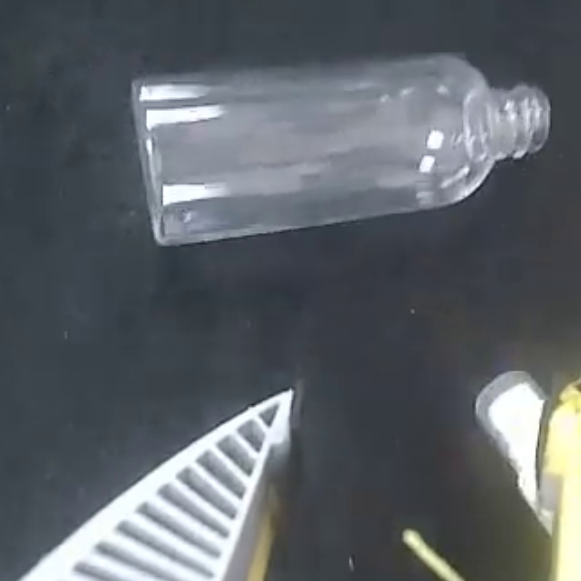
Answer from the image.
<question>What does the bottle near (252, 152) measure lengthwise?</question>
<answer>It's about 112 mm long.</answer>
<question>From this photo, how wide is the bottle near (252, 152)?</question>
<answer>I'd say 43 mm.</answer>
